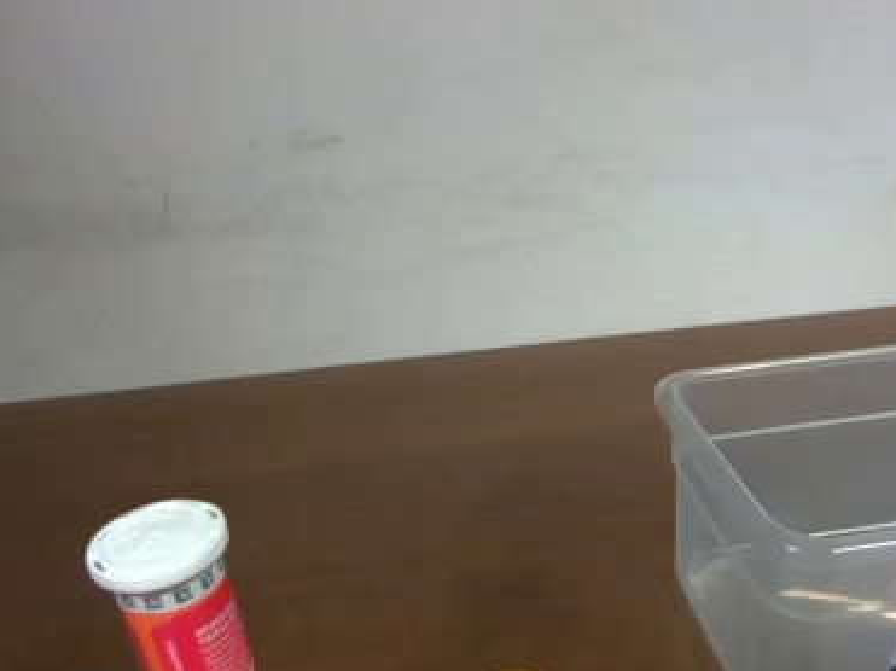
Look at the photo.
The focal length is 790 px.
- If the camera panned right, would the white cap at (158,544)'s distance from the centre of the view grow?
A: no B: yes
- B: yes
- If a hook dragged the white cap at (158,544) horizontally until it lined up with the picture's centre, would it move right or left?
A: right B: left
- A: right
